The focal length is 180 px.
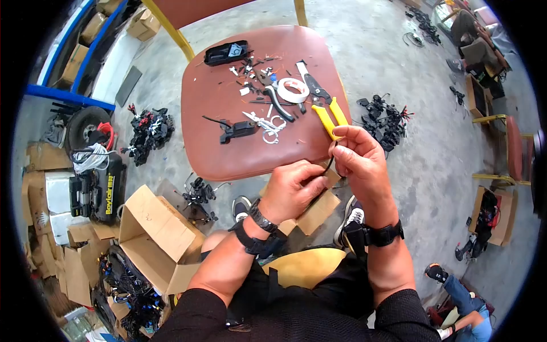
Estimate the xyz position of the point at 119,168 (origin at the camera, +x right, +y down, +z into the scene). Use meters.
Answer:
(-1.105, -0.036, 0.847)

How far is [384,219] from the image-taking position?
0.250 meters

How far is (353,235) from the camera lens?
10.70 inches

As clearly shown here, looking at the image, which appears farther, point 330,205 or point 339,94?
point 330,205

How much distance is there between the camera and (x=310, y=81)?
0.325m

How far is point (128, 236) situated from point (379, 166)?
107.1 centimetres

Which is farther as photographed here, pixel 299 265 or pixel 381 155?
pixel 299 265

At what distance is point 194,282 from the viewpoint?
267 millimetres

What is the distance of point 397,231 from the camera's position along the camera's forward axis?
0.238 m

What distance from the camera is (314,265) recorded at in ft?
1.730

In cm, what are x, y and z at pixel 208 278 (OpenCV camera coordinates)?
(-13.0, 19.6, 26.9)

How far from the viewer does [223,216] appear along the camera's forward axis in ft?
2.745

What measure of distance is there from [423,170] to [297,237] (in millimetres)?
776

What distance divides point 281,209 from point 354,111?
0.688m

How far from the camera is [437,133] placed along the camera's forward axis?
26.02 inches

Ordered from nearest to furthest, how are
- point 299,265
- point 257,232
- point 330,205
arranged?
point 257,232 < point 299,265 < point 330,205

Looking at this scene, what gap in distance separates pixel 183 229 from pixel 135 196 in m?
0.295

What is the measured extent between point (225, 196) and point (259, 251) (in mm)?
581

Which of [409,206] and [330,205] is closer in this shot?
[330,205]

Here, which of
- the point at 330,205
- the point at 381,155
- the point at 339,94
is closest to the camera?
the point at 381,155

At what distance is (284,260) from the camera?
0.583 meters

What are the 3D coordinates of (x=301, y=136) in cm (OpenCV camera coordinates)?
(4.5, -7.2, 33.4)

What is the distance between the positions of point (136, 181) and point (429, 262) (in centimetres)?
201.5
